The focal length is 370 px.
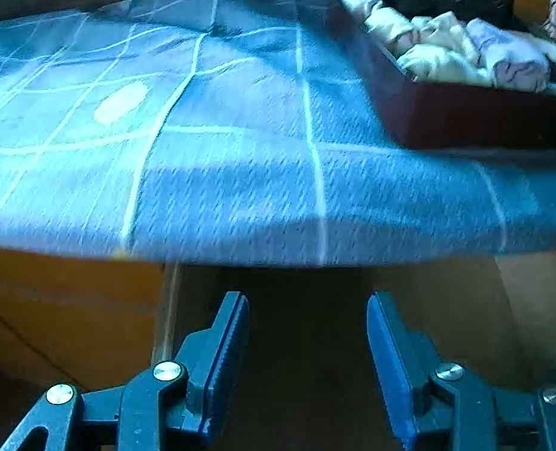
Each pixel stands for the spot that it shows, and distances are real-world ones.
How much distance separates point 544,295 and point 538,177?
12.8cm

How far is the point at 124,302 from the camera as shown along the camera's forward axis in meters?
0.340

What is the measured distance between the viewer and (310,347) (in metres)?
0.310

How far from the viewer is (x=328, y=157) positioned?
0.703 ft

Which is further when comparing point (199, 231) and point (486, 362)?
point (486, 362)

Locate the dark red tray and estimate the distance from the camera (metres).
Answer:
(506, 123), 0.217 metres

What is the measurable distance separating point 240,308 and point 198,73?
258 mm

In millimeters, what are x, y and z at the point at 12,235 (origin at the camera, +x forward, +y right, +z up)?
(193, -172, -10)

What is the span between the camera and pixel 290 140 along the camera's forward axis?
0.230 meters

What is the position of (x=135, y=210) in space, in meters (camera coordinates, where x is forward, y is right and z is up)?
(0.198, -0.081, 0.008)

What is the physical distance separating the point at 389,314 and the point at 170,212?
5.37 inches

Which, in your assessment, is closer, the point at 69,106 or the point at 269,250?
the point at 269,250

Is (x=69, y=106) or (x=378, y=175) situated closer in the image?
(x=378, y=175)

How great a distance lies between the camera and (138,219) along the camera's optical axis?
196 mm

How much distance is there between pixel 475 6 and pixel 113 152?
0.364 metres

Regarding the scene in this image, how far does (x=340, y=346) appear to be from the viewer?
310mm

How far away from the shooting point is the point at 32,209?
0.659ft

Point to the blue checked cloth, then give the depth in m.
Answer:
[220,143], 0.225 m

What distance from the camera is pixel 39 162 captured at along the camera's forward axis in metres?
0.232
